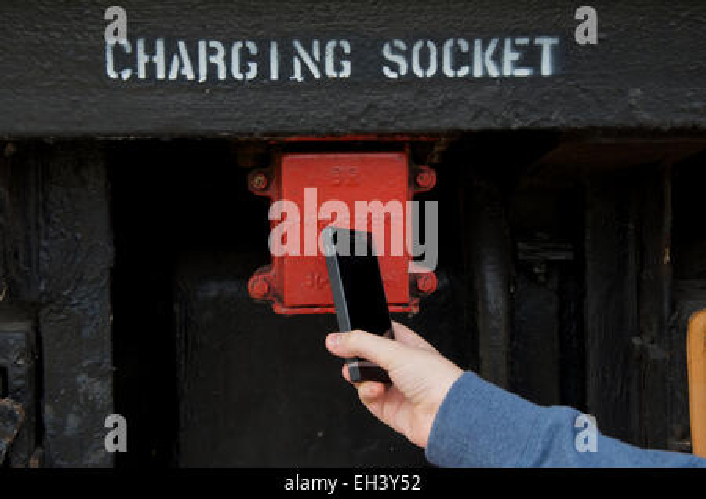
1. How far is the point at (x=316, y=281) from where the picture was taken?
It's 76.6cm away.
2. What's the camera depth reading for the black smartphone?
It's roughly 73.0cm from the lens.
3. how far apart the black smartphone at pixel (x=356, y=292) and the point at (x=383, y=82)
Straight line: 15.8cm.
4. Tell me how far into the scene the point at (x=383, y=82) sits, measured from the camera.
The point at (x=383, y=82) sits about 70.6cm away.
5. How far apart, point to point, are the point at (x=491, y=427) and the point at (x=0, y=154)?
44.6cm
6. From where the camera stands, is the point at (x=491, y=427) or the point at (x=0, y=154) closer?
The point at (x=491, y=427) is the nearer one.
